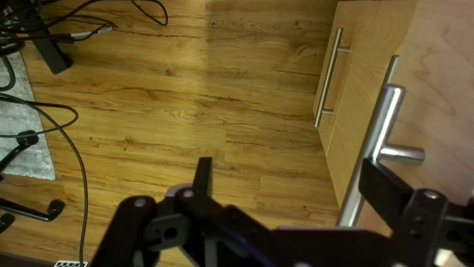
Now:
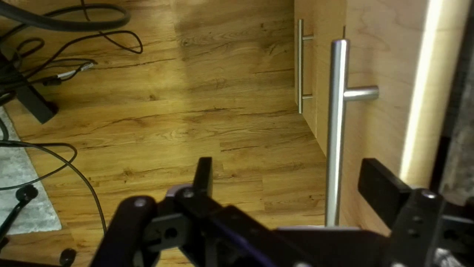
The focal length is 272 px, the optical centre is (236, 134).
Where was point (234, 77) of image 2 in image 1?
[255, 70]
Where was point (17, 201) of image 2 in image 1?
[17, 144]
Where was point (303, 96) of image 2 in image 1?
[323, 110]
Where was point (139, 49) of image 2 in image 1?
[164, 20]
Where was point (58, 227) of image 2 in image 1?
[52, 178]
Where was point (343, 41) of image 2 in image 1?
[397, 89]
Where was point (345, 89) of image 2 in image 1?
[384, 145]
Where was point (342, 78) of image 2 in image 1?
[383, 132]
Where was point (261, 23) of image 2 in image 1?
[297, 21]
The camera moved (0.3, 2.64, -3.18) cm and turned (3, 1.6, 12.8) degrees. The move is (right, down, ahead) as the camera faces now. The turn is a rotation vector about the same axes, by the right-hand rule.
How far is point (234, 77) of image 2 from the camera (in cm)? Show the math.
In image 1: (255, 70)
Lens distortion: small
With the camera's turn undone = (255, 70) rotated by (-3, -1.6, -12.8) degrees = (234, 83)
Parallax in y = 83 - 77 = 6 px, too small to triangulate
Estimated depth: about 92.3 cm
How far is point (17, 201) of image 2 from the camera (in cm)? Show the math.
In image 1: (17, 144)
Lens distortion: small
With the camera's turn undone = (17, 144) rotated by (-3, -1.6, -12.8) degrees = (12, 209)
Parallax in y = 209 - 201 = 8 px, too small to triangulate
Estimated depth: about 113.5 cm
